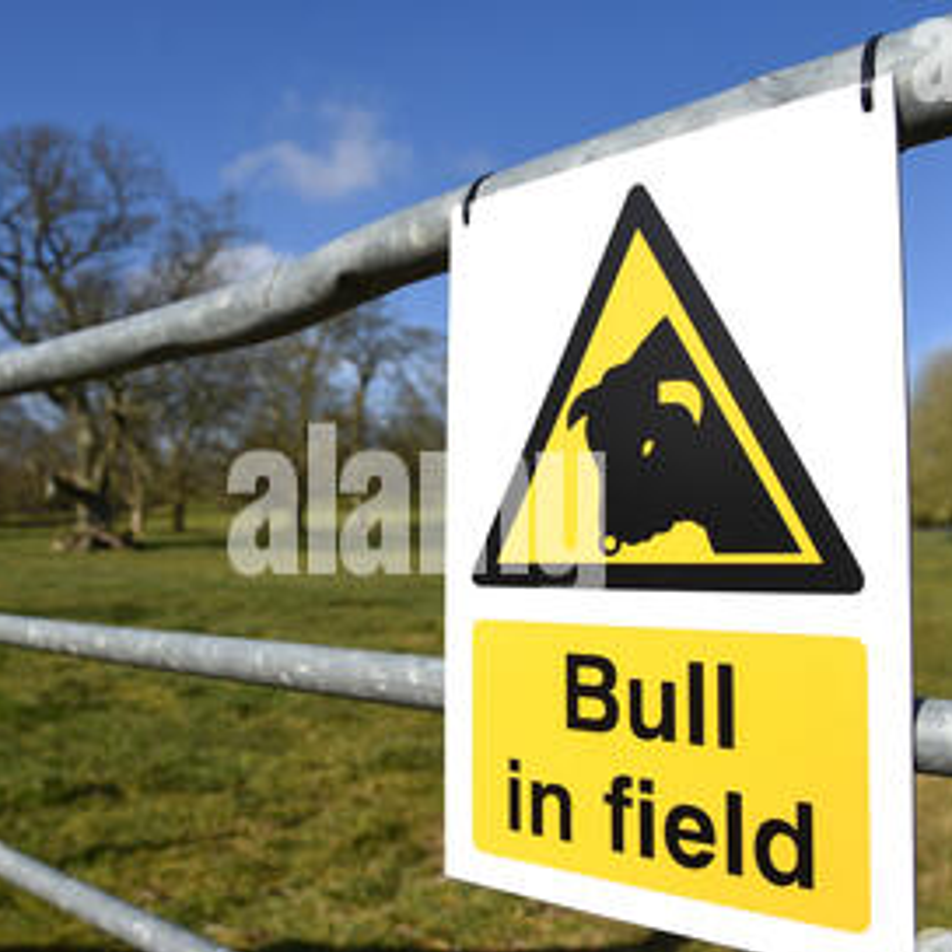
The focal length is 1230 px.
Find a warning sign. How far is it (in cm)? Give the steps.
Position in the image: (691, 537)
Opposite edges: (691, 138), (691, 936)
Size in pixels = 936 - 138 = 798 px
Real size ≈ 43.7 cm
Distance from the camera = focal length * real size / size in pixels = 1230 * 43.7 / 798 = 67.4 cm
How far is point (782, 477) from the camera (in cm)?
64.3
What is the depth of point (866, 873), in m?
0.63
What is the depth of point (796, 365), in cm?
63.6
